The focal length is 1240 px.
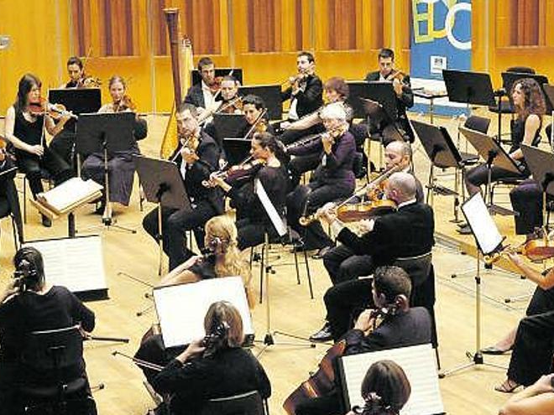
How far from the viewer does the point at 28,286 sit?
6.80 metres

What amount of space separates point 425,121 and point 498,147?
24.8 feet

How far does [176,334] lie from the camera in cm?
712

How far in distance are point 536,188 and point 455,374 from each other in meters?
2.81

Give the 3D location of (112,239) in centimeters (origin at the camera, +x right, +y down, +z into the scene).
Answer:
(-163, 31, 1216)

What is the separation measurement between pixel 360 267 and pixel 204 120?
4.55m

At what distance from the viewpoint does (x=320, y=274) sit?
10840 mm

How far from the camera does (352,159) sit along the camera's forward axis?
10713 mm

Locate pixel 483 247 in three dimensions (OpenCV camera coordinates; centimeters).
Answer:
(130, 25, 781)

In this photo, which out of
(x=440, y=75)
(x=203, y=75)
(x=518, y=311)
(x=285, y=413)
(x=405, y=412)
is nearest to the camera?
(x=405, y=412)

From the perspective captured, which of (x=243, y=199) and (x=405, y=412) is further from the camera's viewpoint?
(x=243, y=199)

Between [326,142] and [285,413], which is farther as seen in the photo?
[326,142]

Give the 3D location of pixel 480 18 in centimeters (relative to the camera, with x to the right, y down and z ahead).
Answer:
(297, -275, 1810)

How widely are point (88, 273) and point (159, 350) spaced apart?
40.5 inches

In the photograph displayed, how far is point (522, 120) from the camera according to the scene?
1167 centimetres

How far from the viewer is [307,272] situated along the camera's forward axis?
1049 cm

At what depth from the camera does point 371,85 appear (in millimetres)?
13089

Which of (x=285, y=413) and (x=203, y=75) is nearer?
(x=285, y=413)

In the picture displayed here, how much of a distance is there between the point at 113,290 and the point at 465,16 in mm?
8782

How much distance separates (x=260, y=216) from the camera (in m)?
9.88

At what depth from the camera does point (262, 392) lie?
6.42 meters

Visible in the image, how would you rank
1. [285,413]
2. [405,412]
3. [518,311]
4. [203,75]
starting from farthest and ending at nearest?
[203,75] > [518,311] > [285,413] > [405,412]

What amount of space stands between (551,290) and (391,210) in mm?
1199
